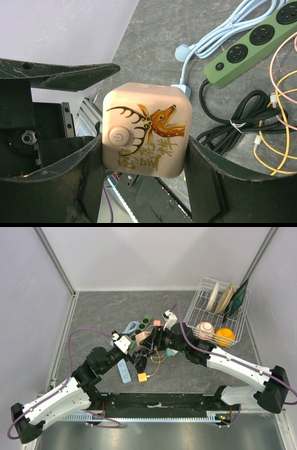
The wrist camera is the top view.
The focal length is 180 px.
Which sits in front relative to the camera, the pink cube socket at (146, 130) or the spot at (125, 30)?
the pink cube socket at (146, 130)
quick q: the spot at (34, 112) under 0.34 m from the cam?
yes
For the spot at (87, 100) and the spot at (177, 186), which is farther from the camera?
the spot at (87, 100)
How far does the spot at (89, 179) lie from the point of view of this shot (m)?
0.097 m
